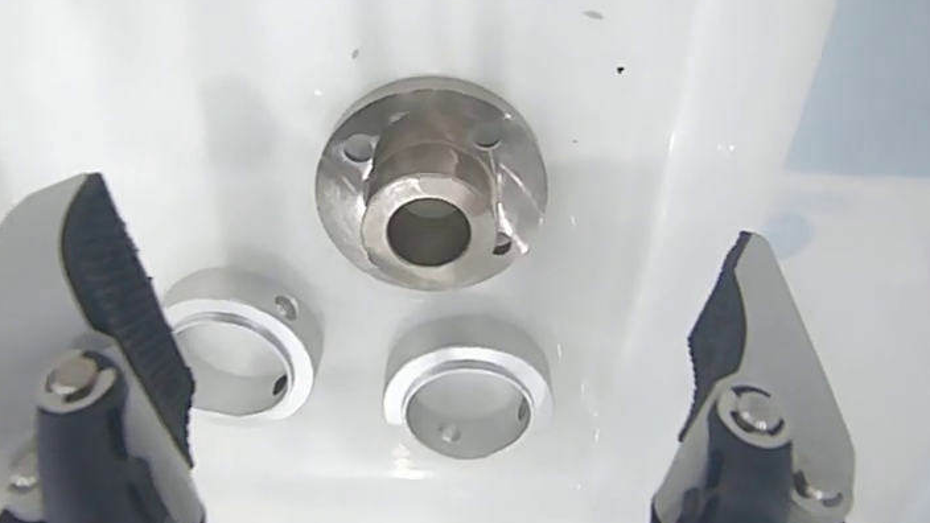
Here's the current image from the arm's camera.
Compared to 10 cm, is the flanged steel hub wider?
(A) No (B) Yes
Answer: (A) No
From the camera, how far is the flanged steel hub?
(A) 14 cm (B) 10 cm
Answer: (A) 14 cm
